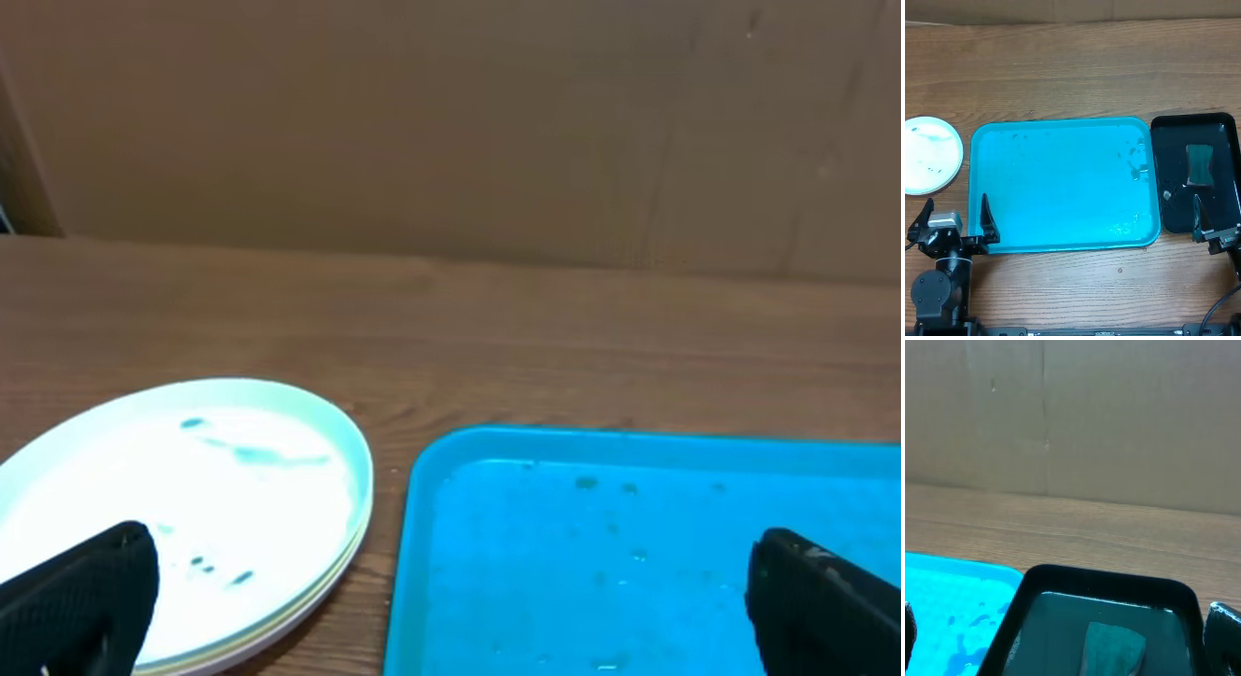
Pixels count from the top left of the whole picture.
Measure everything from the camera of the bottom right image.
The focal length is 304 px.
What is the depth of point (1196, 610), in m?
0.30
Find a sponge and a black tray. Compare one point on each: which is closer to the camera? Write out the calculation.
Sponge: at (1112, 646), depth: about 26.5 cm
Black tray: at (1107, 585), depth: about 35.1 cm
Depths: 26.5 < 35.1
Answer: sponge
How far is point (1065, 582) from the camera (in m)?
0.36
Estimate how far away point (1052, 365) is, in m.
0.54
